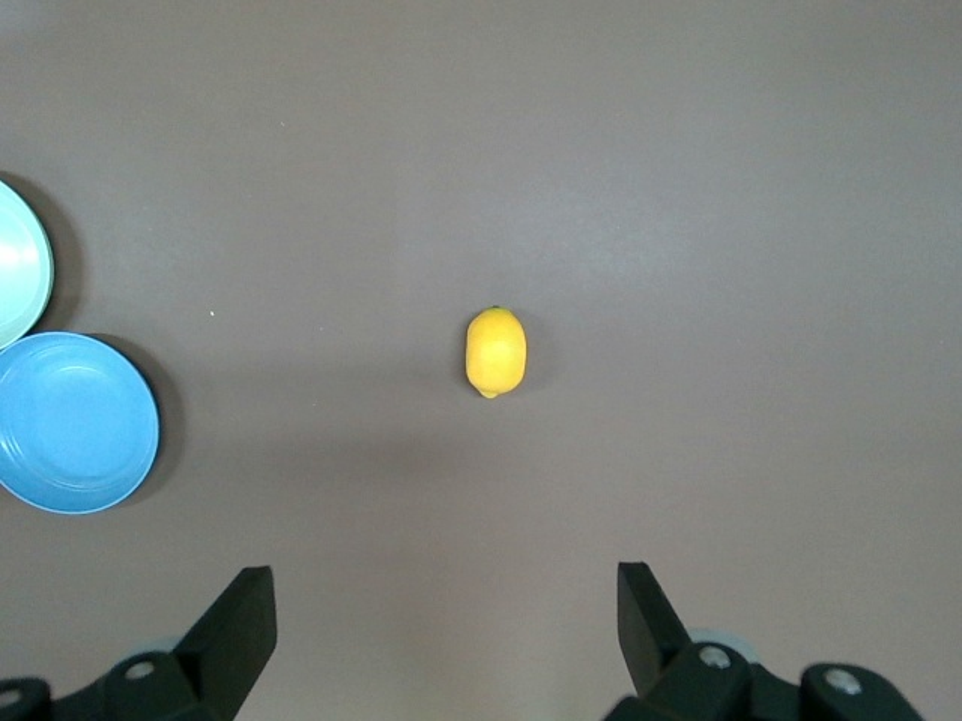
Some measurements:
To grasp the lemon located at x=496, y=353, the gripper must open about fifty-seven millimetres.
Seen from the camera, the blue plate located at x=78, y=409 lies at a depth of six hundred twenty-seven millimetres.
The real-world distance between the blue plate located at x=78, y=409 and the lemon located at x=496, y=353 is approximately four hundred sixty-three millimetres.
